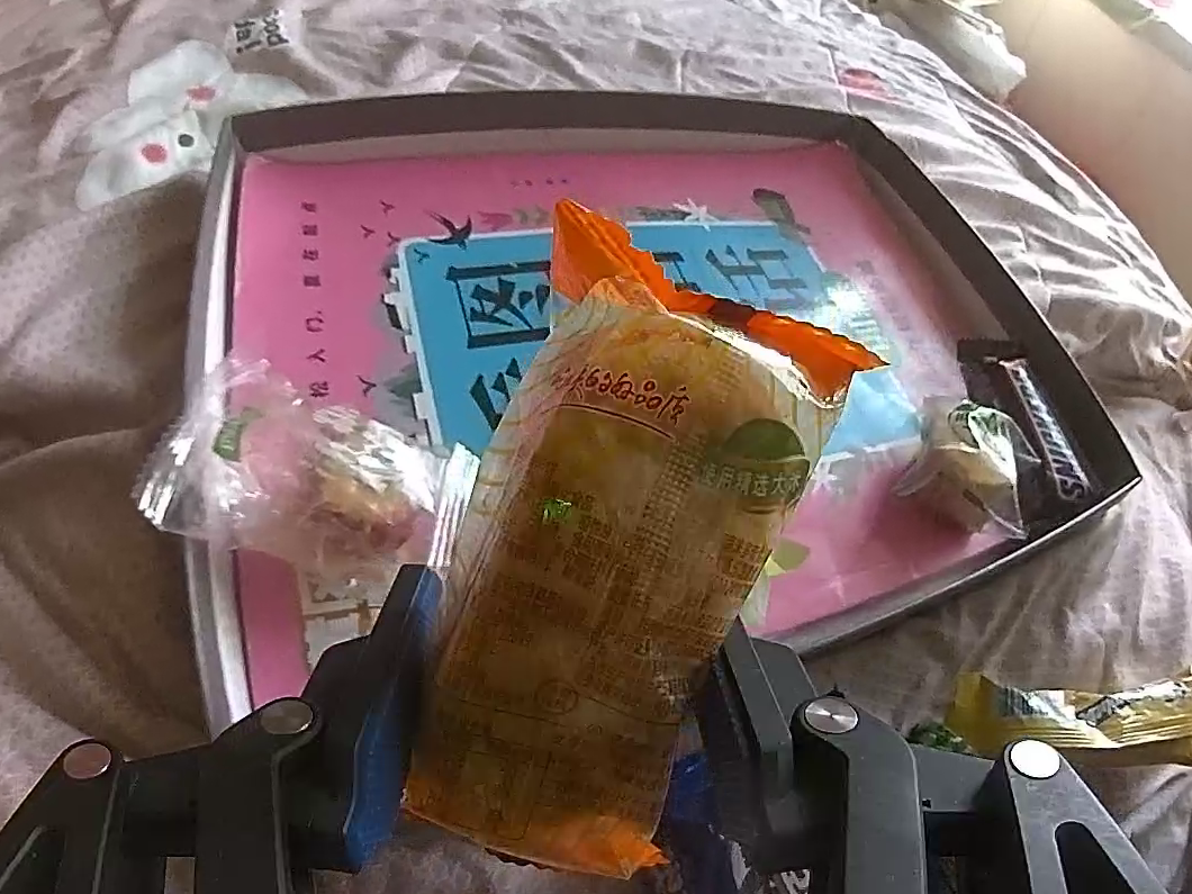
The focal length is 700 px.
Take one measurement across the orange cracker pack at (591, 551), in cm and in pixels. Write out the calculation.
Actual size ~ 4.1 cm
Edge pixels: (468, 500), (739, 612)
Apparent size = sqrt((739 - 468)**2 + (612 - 500)**2) = 293 px
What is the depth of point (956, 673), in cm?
18.0
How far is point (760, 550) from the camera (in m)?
0.09
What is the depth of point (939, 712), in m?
0.17
